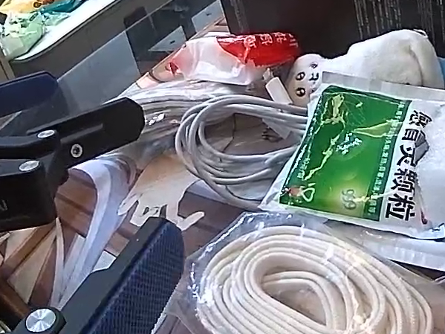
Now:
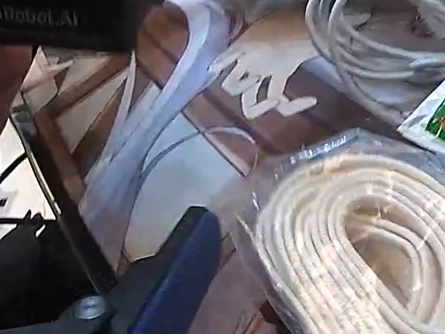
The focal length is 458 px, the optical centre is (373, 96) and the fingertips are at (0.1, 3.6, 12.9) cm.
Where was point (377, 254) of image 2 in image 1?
[290, 297]
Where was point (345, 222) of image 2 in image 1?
[259, 282]
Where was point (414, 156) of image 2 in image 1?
[294, 220]
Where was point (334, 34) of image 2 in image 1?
[202, 159]
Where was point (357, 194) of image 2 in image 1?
[261, 258]
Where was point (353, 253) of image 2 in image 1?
[272, 301]
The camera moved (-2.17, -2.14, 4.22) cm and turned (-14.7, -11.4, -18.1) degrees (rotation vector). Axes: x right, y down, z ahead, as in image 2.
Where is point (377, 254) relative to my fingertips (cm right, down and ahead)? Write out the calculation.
In image 1: (290, 297)
Lens distortion: too large to triangulate
Depth ≈ 11.7 cm
Right of the camera ≈ 0.1 cm
Down from the camera ≈ 4.2 cm
Offset = (right, down, depth) − fingertips = (0.1, 4.2, 11.7) − (0.1, 3.6, 12.9) = (0.0, 0.6, -1.2) cm
Would the fingertips close on that exact spot? yes
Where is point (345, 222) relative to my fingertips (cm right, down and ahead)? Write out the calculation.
In image 1: (259, 282)
Lens distortion: too large to triangulate
Depth ≈ 12.0 cm
Right of the camera = (x − centre x) × depth ÷ focal length = (345 − 373) × 12.0 ÷ 458 = -0.7 cm
Down from the camera = (y − centre y) × depth ÷ focal length = (222 − 96) × 12.0 ÷ 458 = 3.3 cm
Offset = (right, down, depth) − fingertips = (-0.7, 3.3, 12.0) − (0.1, 3.6, 12.9) = (-0.8, -0.3, -0.9) cm
Would the fingertips close on that exact spot? yes
